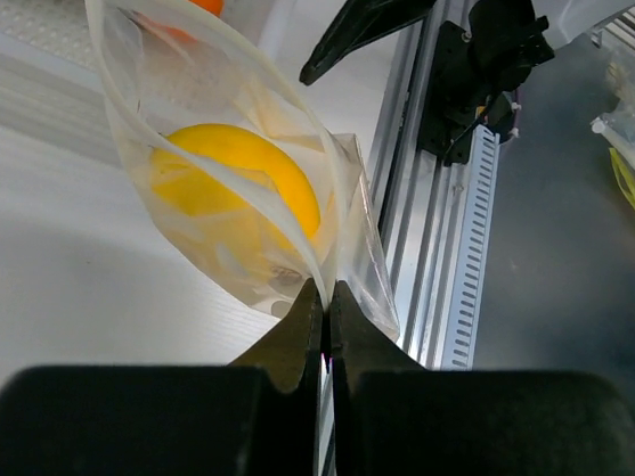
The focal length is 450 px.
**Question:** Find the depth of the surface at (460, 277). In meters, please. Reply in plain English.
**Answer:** 0.491 metres from the camera.

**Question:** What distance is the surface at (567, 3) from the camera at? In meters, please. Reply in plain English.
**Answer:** Somewhere near 0.383 metres.

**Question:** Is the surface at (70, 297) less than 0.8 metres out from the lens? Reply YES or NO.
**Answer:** YES

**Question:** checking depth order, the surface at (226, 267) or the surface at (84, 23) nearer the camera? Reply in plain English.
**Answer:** The nearer one is the surface at (226, 267).

